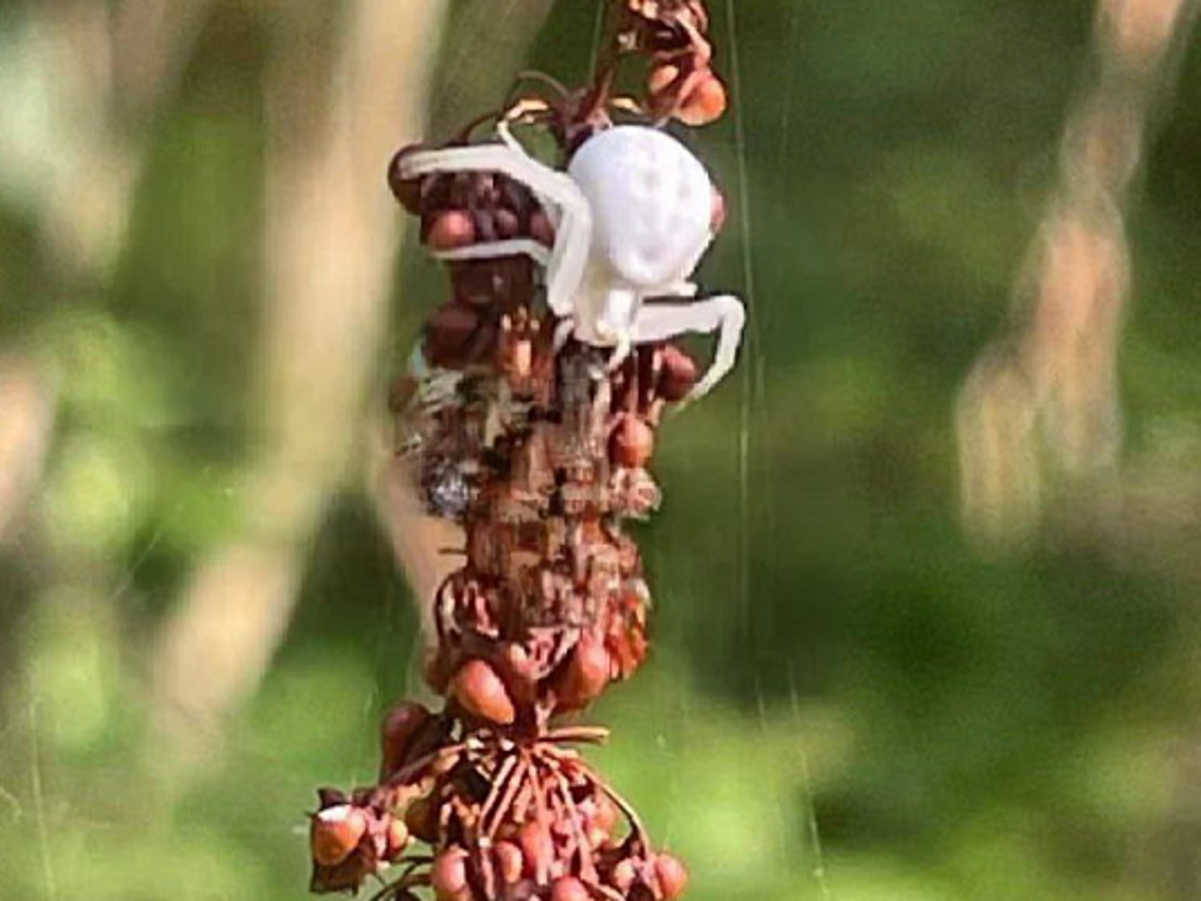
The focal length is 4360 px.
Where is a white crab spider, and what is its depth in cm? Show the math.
Location: (615, 238)
Endpoints: (413, 153), (740, 332)
Apparent span = √((740 − 413)² + (332 − 153)²) = 373 px
Actual span ≈ 1.7 cm
Depth = focal length × actual span ÷ apparent span = 4360 × 1.7 ÷ 373 = 19.9 cm
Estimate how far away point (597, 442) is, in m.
0.20
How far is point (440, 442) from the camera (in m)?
0.21
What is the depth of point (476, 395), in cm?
20.4
